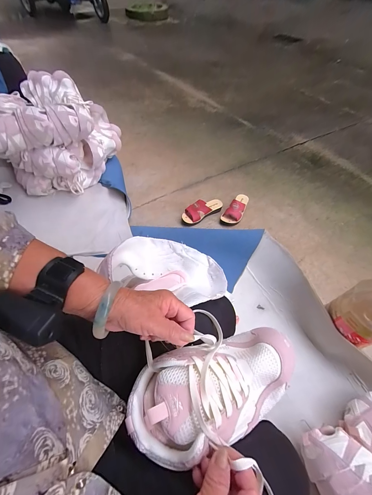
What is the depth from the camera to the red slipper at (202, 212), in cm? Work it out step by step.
Edge pixels: (182, 221), (219, 200)
Actual span across the line of sight ≈ 21.0 cm
Span in the image = √((219 − 182)² + (221 − 200)²) = 43 px
Focal length ≈ 220 px
Distance = focal length × actual span ÷ span in the image = 220 × 21.0 ÷ 43 = 107.4 cm
